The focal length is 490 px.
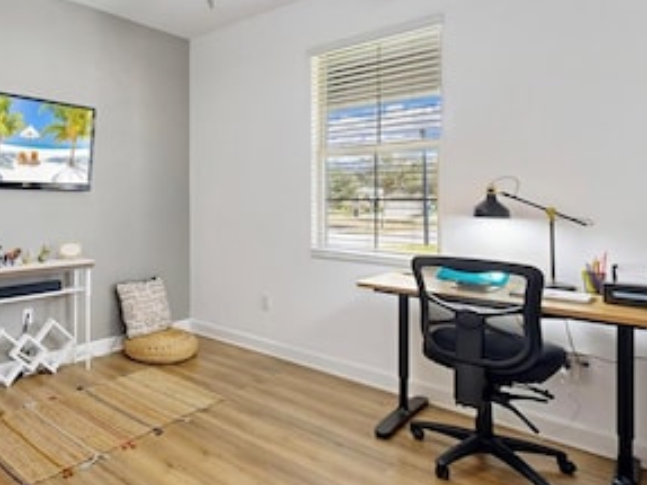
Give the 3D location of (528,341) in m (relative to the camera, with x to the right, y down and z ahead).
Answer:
(0.73, 0.38, 2.37)

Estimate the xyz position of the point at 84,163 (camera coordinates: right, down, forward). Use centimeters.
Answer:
(-174, -57, 320)

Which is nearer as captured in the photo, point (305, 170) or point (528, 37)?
point (528, 37)

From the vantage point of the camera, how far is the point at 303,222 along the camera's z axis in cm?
371

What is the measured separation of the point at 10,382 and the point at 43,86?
1991 millimetres

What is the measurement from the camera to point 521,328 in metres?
2.57

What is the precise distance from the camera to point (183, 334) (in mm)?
3720

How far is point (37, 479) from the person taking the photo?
1.93 m

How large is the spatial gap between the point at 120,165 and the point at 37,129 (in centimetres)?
80

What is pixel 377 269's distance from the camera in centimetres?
347

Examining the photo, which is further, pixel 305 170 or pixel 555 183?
pixel 305 170

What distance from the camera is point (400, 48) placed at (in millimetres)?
3328

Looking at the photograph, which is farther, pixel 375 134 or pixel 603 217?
pixel 375 134

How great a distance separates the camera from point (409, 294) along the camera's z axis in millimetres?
2760

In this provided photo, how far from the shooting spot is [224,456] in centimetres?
239

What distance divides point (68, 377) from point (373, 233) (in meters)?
2.25

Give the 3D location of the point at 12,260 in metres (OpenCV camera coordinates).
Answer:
(-2.02, 0.13, 2.76)

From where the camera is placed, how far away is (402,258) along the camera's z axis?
3411 mm

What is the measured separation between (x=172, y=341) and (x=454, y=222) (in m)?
2.02

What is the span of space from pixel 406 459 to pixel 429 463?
0.09 metres

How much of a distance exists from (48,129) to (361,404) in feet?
8.66
